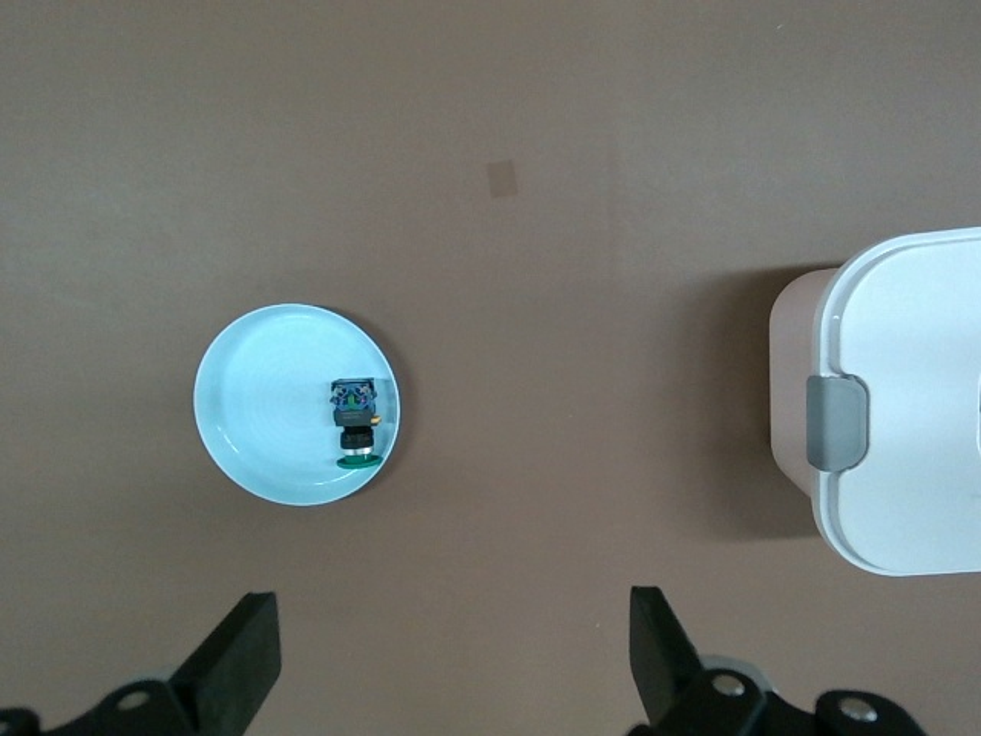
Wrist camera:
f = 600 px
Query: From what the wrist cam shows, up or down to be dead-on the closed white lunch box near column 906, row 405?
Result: Up.
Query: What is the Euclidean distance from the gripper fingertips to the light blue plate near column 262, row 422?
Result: 438 millimetres.
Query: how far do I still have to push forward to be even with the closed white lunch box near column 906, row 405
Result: 225 millimetres.
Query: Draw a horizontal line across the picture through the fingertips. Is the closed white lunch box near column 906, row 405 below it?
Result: No.
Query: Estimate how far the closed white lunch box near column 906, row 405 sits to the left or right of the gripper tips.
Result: 280 millimetres to the right.
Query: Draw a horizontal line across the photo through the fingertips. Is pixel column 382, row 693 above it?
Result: No.
